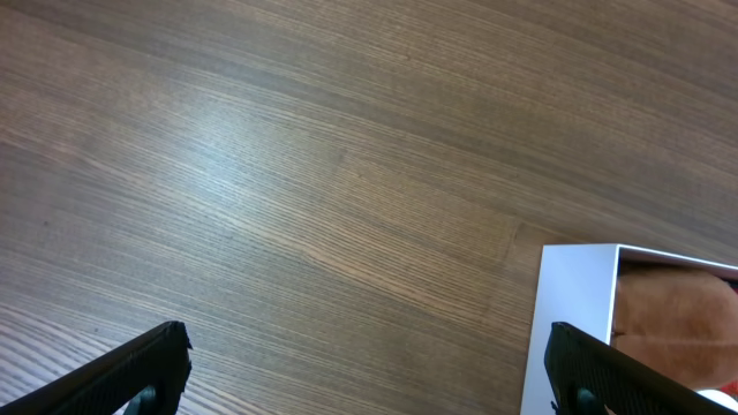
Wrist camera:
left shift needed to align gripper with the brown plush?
no

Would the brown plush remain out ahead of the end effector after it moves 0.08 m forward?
yes

